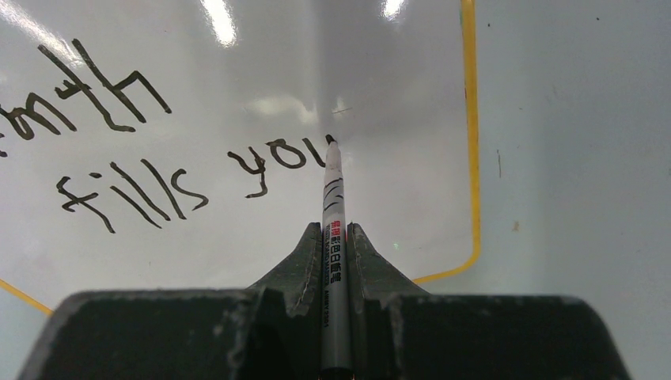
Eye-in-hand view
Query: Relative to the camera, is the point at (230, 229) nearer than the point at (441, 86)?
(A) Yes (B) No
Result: B
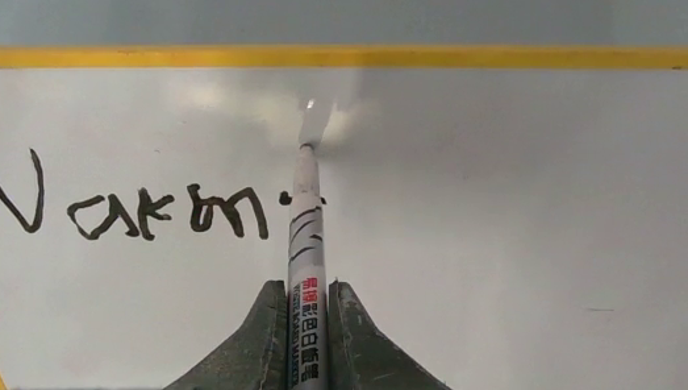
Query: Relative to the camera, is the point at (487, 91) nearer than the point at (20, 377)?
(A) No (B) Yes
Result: B
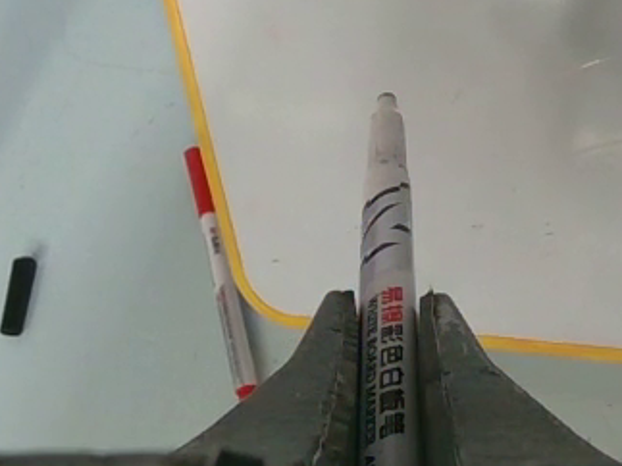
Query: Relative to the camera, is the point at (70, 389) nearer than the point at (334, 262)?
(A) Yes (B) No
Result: B
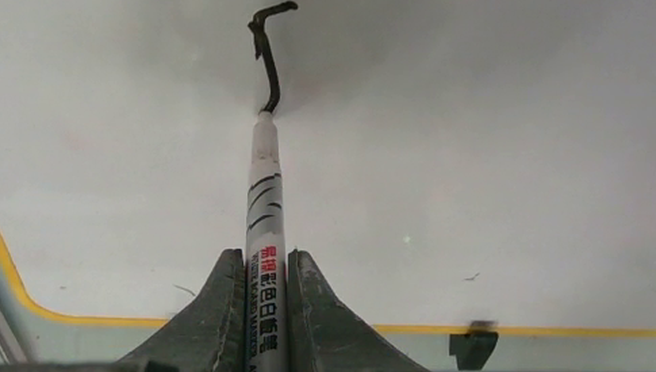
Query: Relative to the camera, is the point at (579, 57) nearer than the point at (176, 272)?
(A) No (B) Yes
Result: B
